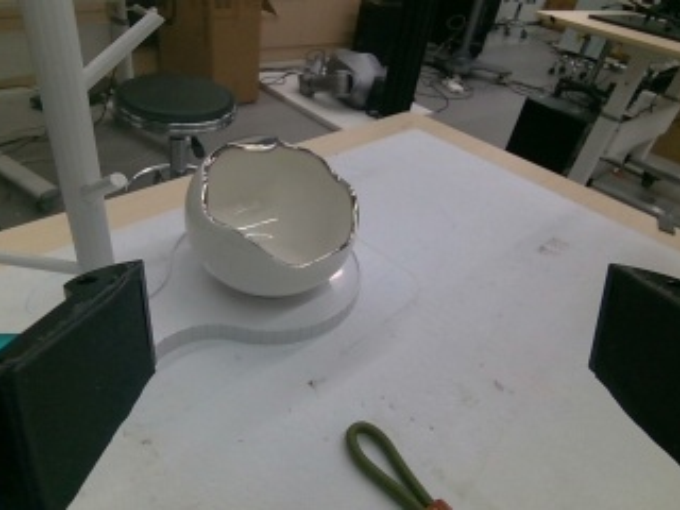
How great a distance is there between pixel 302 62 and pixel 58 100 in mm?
3185

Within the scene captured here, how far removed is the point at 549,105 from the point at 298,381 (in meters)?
2.13

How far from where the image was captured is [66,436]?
59 millimetres

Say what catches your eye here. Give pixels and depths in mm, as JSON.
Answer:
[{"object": "eggshell bowl", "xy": [273, 217], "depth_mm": 401}]

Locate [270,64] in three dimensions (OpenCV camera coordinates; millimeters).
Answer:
(-452, -1239, 2983)

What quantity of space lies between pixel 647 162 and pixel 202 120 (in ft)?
8.51

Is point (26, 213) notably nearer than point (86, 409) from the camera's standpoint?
No

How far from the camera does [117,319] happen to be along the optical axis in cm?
7.3

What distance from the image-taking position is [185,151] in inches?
54.53

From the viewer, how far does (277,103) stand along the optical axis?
8.356 feet

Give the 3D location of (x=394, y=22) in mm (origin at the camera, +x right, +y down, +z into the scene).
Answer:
(373, -1615, 3201)

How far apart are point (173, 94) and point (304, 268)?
3.660ft

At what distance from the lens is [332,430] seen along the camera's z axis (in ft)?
1.00

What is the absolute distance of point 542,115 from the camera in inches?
81.58

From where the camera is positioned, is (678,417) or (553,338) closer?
(678,417)

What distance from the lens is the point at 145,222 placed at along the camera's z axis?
451 millimetres

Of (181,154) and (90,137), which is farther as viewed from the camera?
(181,154)

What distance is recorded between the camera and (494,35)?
456.8cm
